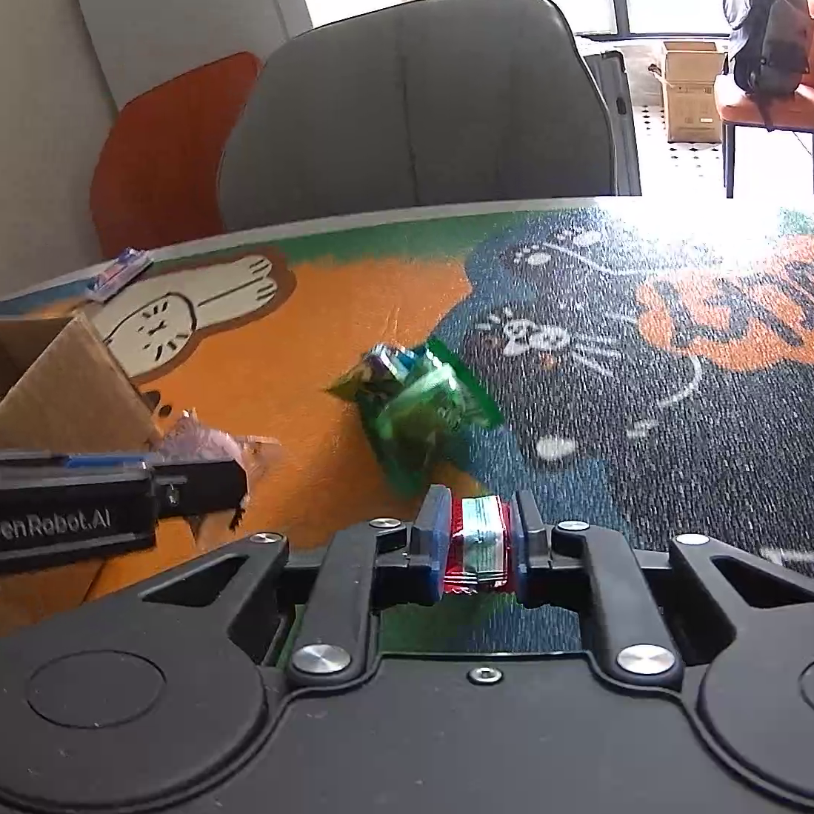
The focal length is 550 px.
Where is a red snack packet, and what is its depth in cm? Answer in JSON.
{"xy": [478, 537], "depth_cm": 11.4}
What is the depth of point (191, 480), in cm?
14.9
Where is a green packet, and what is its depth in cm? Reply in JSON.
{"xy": [424, 412], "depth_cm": 23.3}
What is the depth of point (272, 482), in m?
0.256
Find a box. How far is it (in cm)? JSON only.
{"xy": [47, 389], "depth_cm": 19.5}
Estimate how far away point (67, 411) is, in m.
0.205
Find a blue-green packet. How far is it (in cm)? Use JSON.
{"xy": [380, 367], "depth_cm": 25.2}
